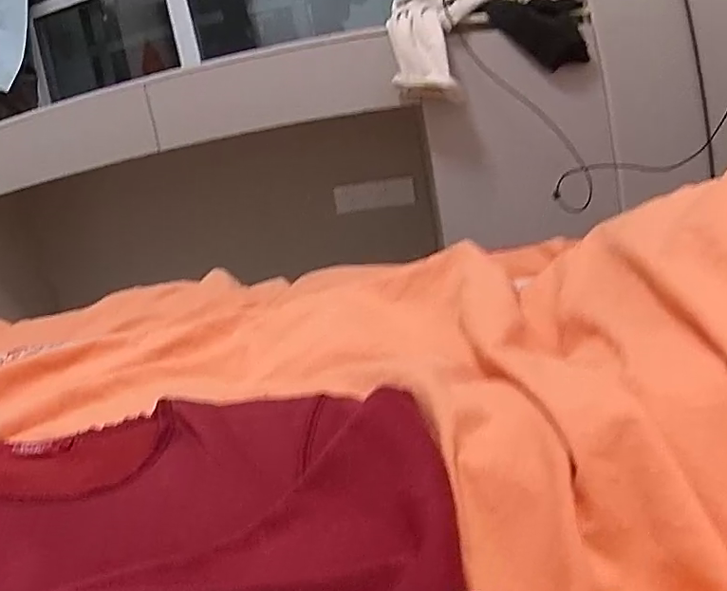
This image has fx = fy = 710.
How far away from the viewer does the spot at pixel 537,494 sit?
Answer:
Somewhere near 0.28 m.
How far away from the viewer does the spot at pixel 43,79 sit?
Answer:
Somewhere near 2.35 m.
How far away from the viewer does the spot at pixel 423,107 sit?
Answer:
Somewhere near 1.71 m.
